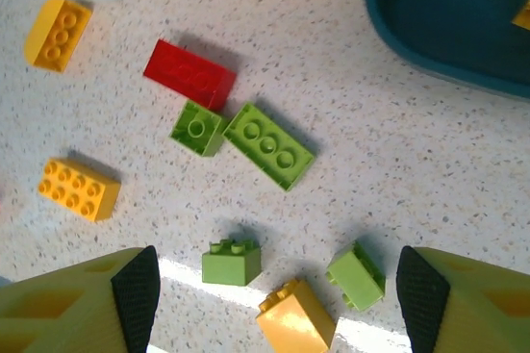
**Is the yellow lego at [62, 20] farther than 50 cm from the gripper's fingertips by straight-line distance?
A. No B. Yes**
A

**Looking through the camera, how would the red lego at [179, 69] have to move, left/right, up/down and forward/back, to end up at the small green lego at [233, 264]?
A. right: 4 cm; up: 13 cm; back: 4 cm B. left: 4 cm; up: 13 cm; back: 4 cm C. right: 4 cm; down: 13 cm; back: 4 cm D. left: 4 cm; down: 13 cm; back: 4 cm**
C

